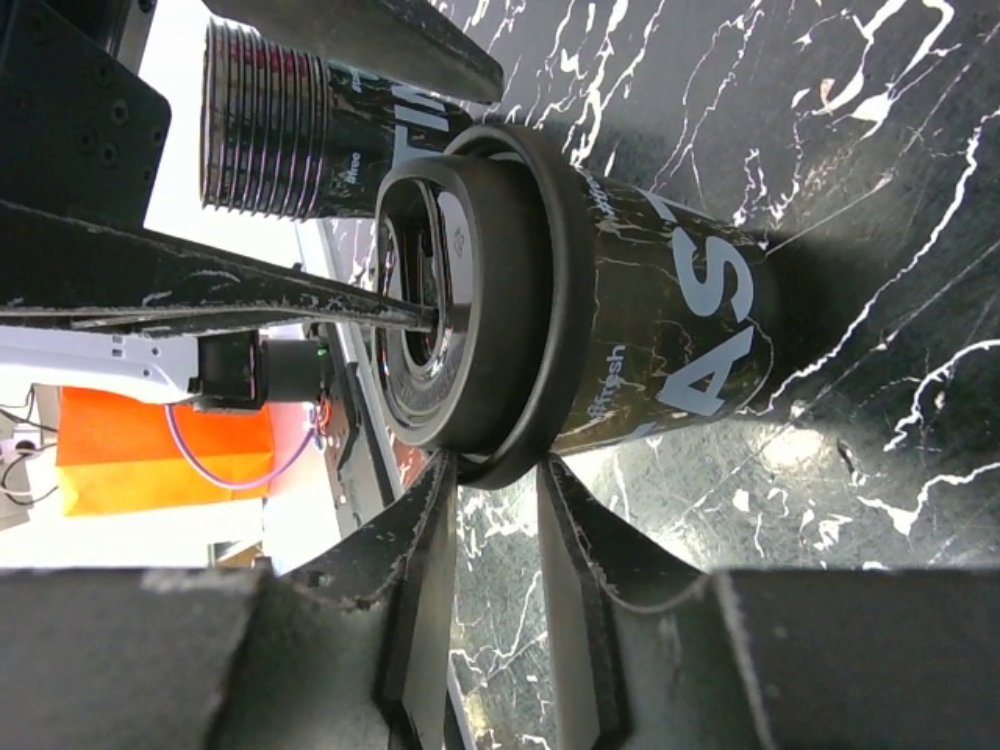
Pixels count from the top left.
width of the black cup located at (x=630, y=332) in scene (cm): 7.7
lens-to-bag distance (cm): 80.0
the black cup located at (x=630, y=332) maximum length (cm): 10.9
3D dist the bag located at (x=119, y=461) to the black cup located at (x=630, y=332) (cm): 86.2
